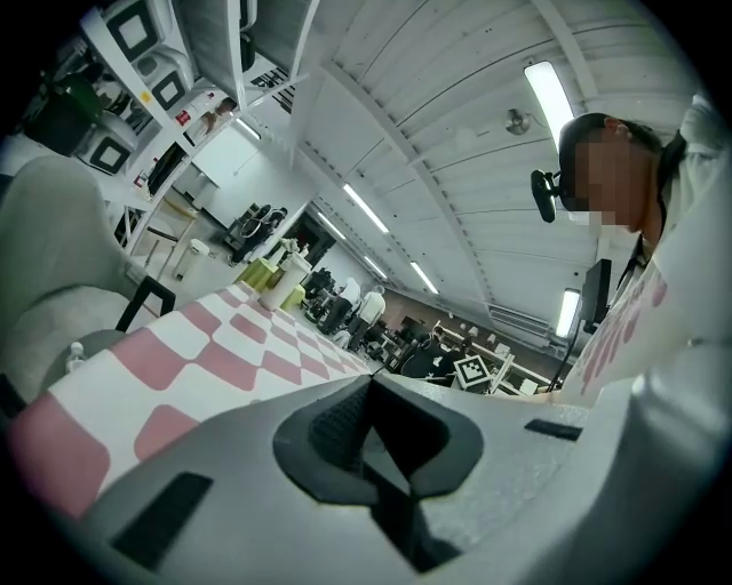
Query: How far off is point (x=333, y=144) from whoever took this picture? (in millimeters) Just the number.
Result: 2663
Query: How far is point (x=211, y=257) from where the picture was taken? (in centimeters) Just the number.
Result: 238.7
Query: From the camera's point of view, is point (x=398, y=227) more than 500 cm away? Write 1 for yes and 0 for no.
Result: 0
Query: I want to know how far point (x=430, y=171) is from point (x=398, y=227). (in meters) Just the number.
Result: 1.901
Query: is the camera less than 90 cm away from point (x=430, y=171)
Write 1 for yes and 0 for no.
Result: 0
